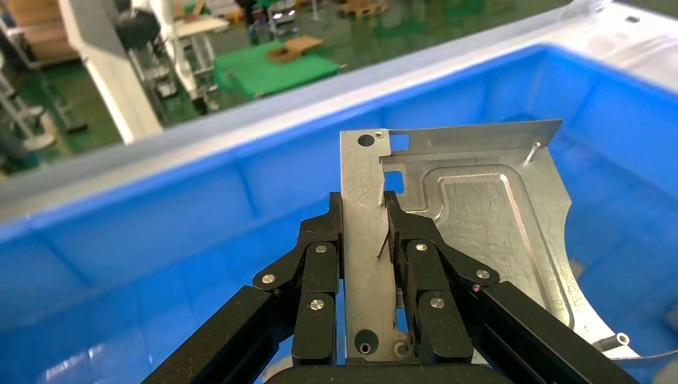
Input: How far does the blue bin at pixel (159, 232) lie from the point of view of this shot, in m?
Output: The blue bin at pixel (159, 232) sits about 0.256 metres away.
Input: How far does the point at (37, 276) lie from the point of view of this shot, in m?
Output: The point at (37, 276) sits about 0.234 metres away.
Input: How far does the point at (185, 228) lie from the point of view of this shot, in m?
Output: The point at (185, 228) sits about 0.264 metres away.
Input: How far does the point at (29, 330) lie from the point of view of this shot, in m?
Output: The point at (29, 330) sits about 0.245 metres away.
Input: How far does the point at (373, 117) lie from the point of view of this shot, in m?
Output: The point at (373, 117) sits about 0.277 metres away.
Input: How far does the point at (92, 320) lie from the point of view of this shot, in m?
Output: The point at (92, 320) sits about 0.247 metres away.
